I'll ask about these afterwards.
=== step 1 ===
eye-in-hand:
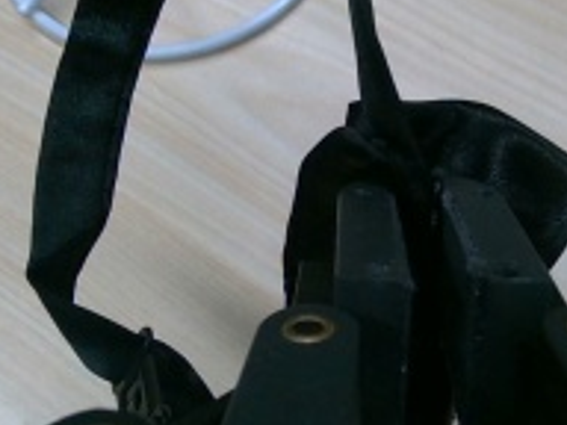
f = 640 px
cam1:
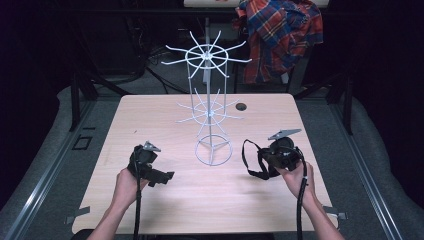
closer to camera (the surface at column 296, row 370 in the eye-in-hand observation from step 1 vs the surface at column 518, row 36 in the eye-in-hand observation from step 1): the surface at column 296, row 370 in the eye-in-hand observation from step 1
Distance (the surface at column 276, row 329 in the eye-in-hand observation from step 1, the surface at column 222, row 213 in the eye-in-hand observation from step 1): 151 mm
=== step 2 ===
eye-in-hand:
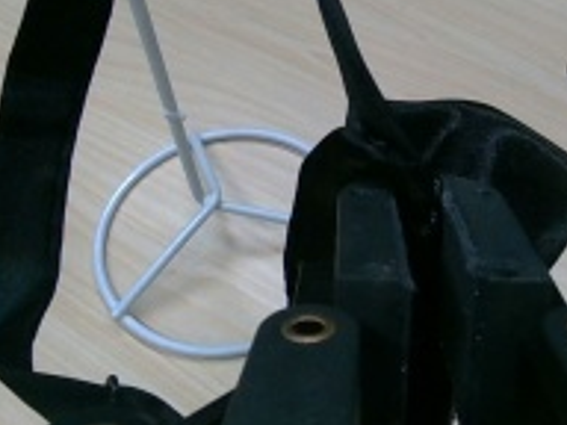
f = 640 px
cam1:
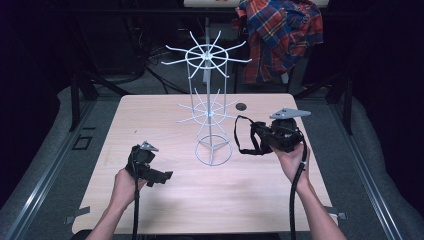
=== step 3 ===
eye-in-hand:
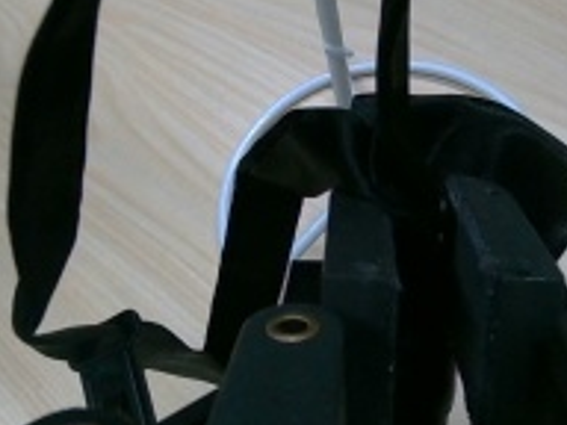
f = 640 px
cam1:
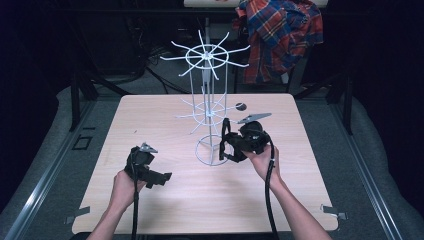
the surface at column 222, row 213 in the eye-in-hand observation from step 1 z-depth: 222 mm
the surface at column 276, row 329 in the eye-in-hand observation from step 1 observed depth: 72 mm
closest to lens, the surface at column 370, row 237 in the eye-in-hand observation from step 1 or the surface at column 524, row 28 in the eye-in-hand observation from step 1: the surface at column 370, row 237 in the eye-in-hand observation from step 1
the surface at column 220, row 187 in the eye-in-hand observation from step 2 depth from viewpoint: 357 mm
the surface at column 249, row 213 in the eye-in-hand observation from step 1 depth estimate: 221 mm
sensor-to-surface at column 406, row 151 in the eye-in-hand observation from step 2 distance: 110 mm
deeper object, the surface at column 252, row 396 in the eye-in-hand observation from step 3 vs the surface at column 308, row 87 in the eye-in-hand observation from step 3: the surface at column 308, row 87 in the eye-in-hand observation from step 3
